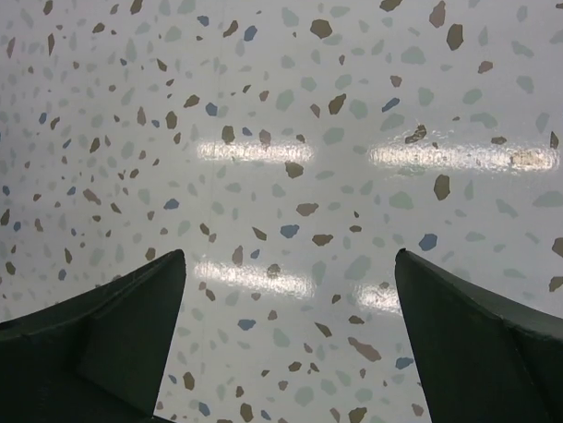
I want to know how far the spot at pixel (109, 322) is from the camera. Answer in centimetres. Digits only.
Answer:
8.9
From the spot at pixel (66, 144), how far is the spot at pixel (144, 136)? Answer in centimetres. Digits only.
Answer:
11.9
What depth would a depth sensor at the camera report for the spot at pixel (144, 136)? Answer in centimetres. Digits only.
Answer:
39.8
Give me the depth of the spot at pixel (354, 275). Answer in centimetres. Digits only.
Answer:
31.4
